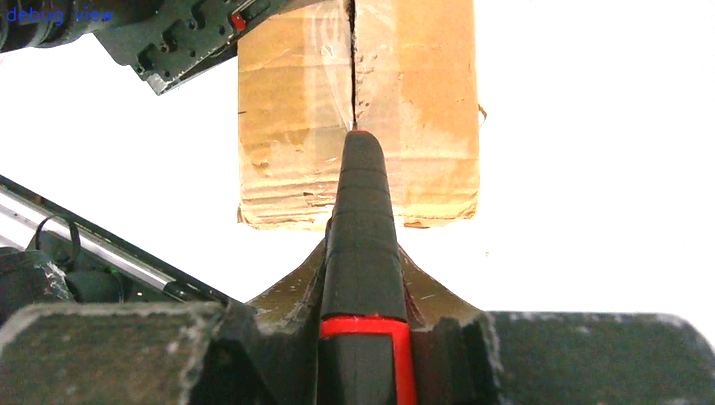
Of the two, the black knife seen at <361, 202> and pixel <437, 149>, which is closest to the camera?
the black knife seen at <361, 202>

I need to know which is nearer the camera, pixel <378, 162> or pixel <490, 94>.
pixel <378, 162>

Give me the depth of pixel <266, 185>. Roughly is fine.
8 inches

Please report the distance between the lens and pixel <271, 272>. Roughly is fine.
16 inches

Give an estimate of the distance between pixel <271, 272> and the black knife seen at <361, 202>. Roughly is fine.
13 inches

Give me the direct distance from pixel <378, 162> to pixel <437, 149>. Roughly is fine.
3 inches

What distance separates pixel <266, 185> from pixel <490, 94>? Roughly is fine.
12 inches

